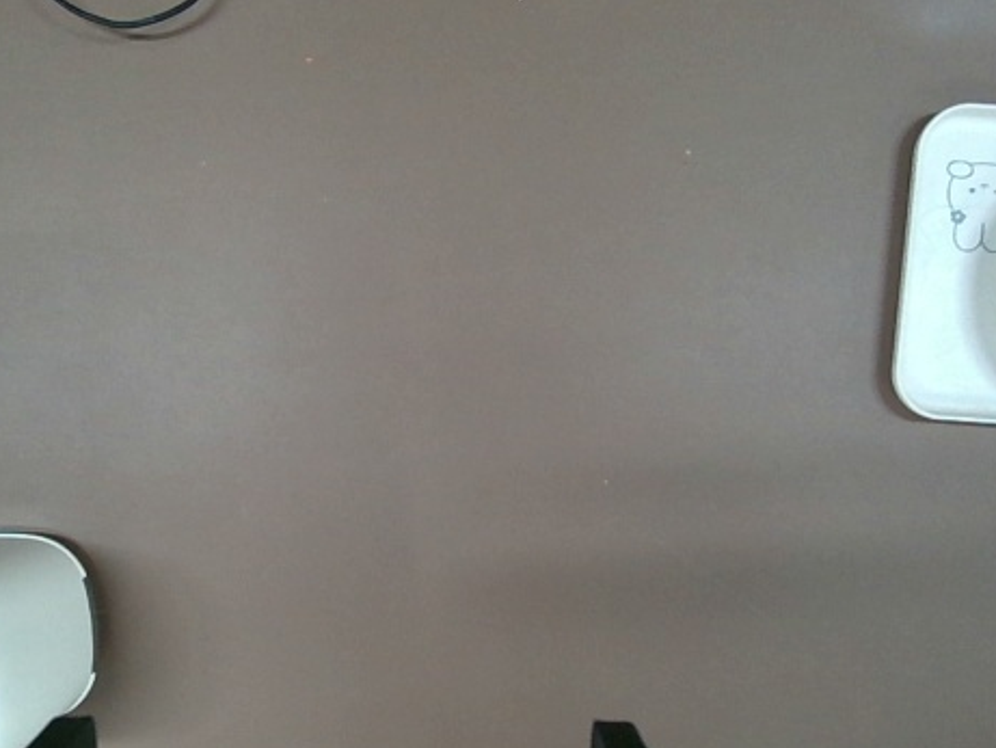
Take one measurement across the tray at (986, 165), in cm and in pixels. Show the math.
Actual span ≈ 22.4 cm
Edges: (986, 107), (986, 422)
Apparent span = 422 − 107 = 315 px
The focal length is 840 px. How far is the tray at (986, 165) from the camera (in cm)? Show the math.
Depth = focal length × actual span / apparent span = 840 × 22.4 / 315 = 59.7 cm
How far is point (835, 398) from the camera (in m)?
0.603
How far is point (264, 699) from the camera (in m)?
0.614
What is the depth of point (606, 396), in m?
0.602
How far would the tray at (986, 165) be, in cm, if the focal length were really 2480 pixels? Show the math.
Depth = focal length × actual span / apparent span = 2480 × 22.4 / 315 = 176.4 cm
